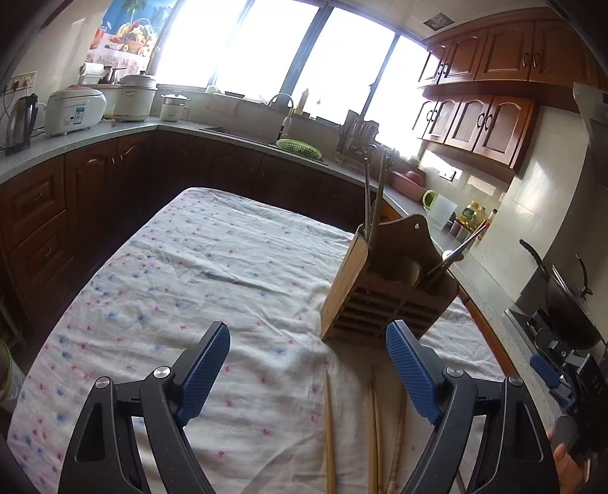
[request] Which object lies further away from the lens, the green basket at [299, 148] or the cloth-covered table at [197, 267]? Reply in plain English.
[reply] The farther one is the green basket.
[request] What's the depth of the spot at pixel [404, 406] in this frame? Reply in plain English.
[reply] The camera is 0.23 m from the spot at pixel [404, 406].
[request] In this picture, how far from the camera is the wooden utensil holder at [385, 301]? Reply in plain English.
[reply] The wooden utensil holder at [385, 301] sits about 0.26 m away.
